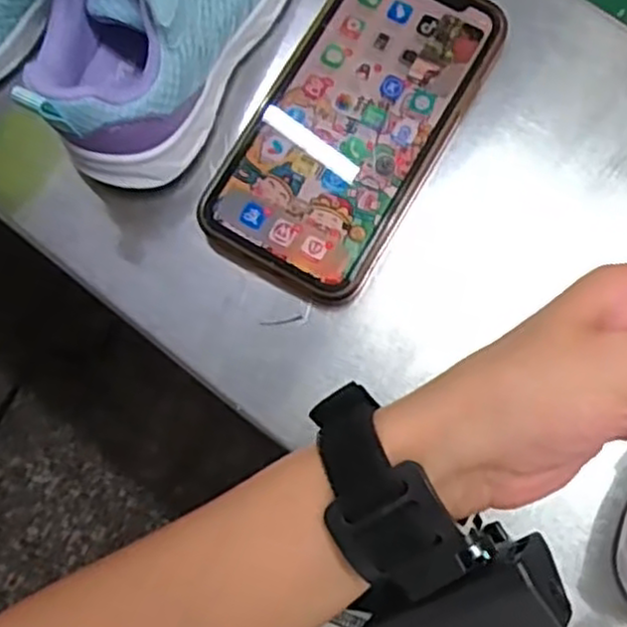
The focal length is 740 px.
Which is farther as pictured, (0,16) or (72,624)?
(0,16)

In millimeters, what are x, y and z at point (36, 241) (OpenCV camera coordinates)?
(-126, -33, 350)

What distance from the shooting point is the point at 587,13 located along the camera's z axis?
32.4cm

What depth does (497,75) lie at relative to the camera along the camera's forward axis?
0.318m

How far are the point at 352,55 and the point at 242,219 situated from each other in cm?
8.8

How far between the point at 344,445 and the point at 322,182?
122mm

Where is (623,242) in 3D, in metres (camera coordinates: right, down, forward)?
(0.132, -0.030, 0.305)

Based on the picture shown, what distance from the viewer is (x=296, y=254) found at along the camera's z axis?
12.29 inches

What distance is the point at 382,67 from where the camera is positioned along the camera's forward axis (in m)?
0.320

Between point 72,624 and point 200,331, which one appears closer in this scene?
point 72,624

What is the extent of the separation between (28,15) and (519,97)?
0.222 metres

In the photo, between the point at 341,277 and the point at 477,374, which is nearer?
the point at 477,374

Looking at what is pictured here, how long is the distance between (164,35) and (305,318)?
126mm

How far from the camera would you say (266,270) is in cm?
32.0

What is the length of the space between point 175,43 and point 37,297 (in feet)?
2.876

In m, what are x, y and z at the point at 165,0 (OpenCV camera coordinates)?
(-0.055, -0.117, 0.277)

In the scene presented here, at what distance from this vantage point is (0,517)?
1.066 metres

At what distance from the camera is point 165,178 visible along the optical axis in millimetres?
327

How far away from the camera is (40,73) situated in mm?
286

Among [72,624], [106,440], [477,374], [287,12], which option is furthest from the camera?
[106,440]

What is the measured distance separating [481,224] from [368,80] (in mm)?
80

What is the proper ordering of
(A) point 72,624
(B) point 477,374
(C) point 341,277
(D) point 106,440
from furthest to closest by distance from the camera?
(D) point 106,440 → (C) point 341,277 → (A) point 72,624 → (B) point 477,374

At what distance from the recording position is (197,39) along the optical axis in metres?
0.299
